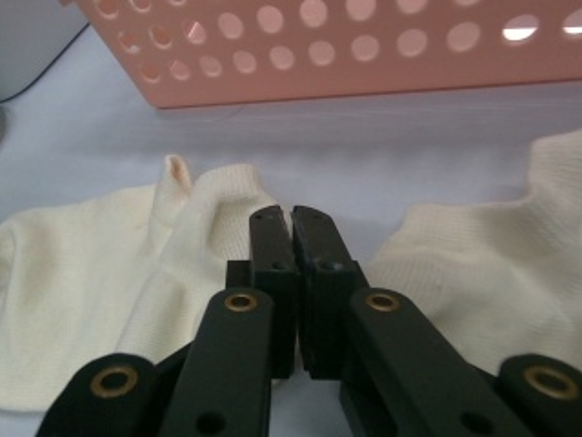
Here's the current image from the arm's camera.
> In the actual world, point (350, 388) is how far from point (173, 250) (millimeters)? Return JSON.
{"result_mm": 61}
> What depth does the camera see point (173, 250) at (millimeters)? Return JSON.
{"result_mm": 110}
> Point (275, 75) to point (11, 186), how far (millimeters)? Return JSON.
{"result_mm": 141}
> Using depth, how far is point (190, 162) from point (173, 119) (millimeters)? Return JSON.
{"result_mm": 33}
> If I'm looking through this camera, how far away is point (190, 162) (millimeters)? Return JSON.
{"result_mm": 160}
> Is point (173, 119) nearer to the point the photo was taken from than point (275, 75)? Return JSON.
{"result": false}
